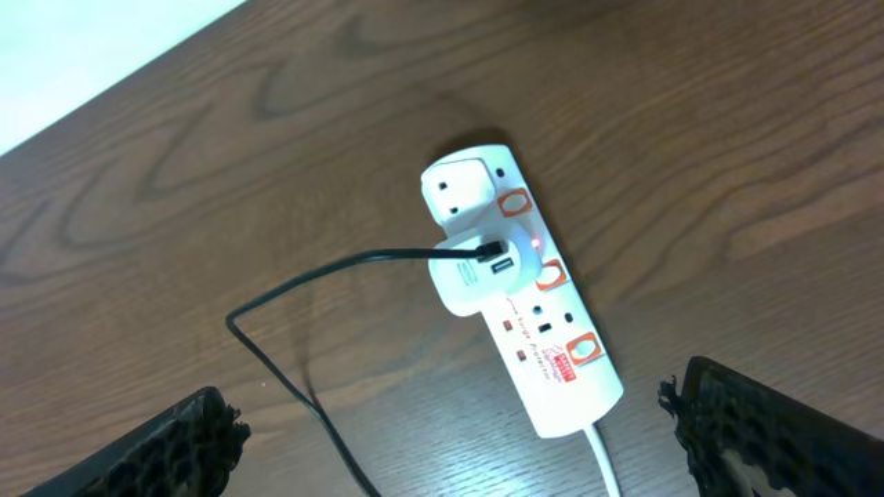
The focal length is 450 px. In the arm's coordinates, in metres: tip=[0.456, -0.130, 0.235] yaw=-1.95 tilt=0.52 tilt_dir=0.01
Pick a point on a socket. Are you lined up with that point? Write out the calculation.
Socket: pixel (518, 298)
Going straight down, the gripper lands at: (507, 314)
Error right in the picture ≈ 0.008 m
Error up in the picture ≈ 0.011 m
Picture right, in the arm's axes = (cos(yaw), sin(yaw)) = (cos(-1.95), sin(-1.95)) = (-0.370, -0.929)
Picture up, in the arm's axes = (-sin(yaw), cos(yaw)) = (0.929, -0.370)
Move = error right × picture right + error up × picture up = 0.008 × (-0.370, -0.929) + 0.011 × (0.929, -0.370) = (0.007, -0.012) m
Target = tip + move = (0.456, -0.130) + (0.007, -0.012) = (0.463, -0.142) m
Length of the move = √(0.007² + (-0.012)²) = 0.014 m
Lined up (within 0.02 m)? 0.014 < 0.02, so yes
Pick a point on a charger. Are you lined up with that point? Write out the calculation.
Charger: pixel (475, 278)
Going straight down, the gripper lands at: (507, 314)
Error right in the picture ≈ -0.018 m
Error up in the picture ≈ 0.025 m
Picture right, in the arm's axes = (cos(yaw), sin(yaw)) = (cos(-1.95), sin(-1.95)) = (-0.370, -0.929)
Picture up, in the arm's axes = (-sin(yaw), cos(yaw)) = (0.929, -0.370)
Move = error right × picture right + error up × picture up = -0.018 × (-0.370, -0.929) + 0.025 × (0.929, -0.370) = (0.030, 0.007) m
Target = tip + move = (0.456, -0.130) + (0.030, 0.007) = (0.486, -0.123) m
Length of the move = √(0.030² + 0.007²) = 0.031 m
Lined up (within 0.02 m)? 0.031 ≥ 0.02, so no
